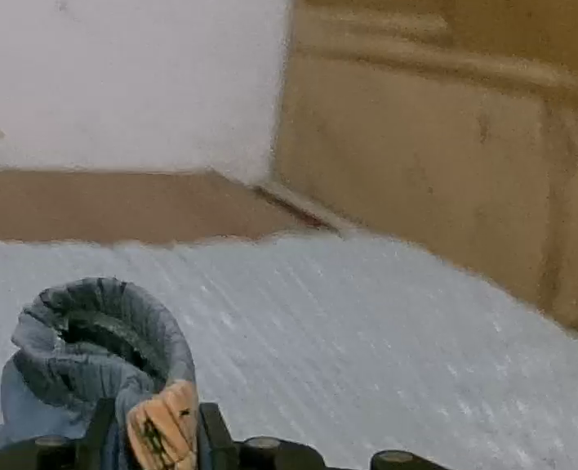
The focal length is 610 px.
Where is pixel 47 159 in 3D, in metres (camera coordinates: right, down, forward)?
(-0.595, -0.194, 1.423)

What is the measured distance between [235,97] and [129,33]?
33.9 cm

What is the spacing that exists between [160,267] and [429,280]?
34.7cm

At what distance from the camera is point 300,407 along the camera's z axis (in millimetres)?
464

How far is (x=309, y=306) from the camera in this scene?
2.157ft

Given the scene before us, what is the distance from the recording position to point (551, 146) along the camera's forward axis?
2.985ft

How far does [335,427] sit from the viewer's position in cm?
44.2

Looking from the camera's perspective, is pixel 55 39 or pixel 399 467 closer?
pixel 399 467

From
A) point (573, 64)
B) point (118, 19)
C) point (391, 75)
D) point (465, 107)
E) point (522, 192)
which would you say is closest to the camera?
point (573, 64)

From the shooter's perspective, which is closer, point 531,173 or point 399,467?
point 399,467

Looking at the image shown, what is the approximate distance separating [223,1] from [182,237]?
0.785 m

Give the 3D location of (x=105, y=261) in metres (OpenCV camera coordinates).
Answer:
(-0.204, 0.030, 0.656)

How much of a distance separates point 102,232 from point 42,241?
11.5 centimetres

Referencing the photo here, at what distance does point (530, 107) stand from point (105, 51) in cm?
100.0

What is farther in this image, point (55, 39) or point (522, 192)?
point (55, 39)

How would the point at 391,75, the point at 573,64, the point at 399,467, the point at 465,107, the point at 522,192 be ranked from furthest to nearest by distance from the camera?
the point at 391,75, the point at 465,107, the point at 522,192, the point at 573,64, the point at 399,467

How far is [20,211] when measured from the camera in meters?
1.057

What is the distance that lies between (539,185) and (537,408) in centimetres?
51.4

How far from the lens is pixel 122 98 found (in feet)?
4.815

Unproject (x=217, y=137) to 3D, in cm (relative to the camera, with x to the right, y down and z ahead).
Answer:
(-18.9, -26.4, 162.7)

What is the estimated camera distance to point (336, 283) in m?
0.729

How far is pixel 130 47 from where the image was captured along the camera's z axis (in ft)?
4.716

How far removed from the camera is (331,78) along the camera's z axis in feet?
4.761
